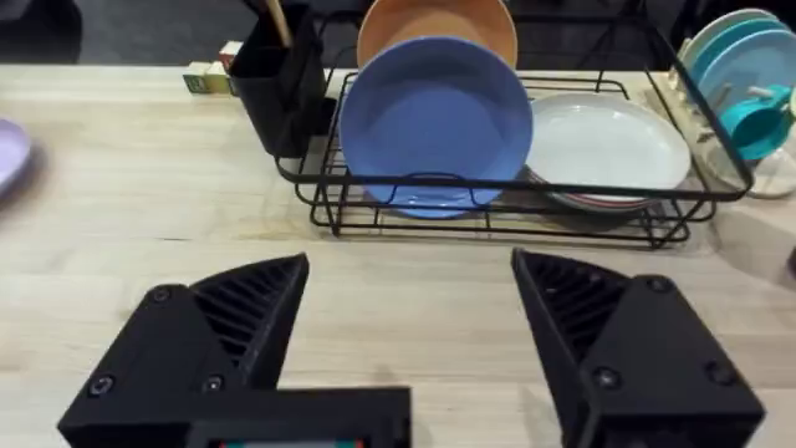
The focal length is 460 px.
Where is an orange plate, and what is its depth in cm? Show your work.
Location: (476, 20)
Edge pixels: (360, 33), (515, 33)
Span in the image = 515 - 360 = 155 px
Real span ≈ 16.8 cm
Depth = focal length × real span / span in the image = 460 × 16.8 / 155 = 49.9 cm
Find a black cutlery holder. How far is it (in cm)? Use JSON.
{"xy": [286, 111], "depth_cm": 43.7}
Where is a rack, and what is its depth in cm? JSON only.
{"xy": [524, 217], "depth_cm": 47.2}
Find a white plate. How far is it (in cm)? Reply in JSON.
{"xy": [606, 144], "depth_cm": 50.0}
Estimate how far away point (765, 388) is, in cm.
36.0
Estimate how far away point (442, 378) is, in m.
0.365
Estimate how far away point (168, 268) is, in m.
0.432
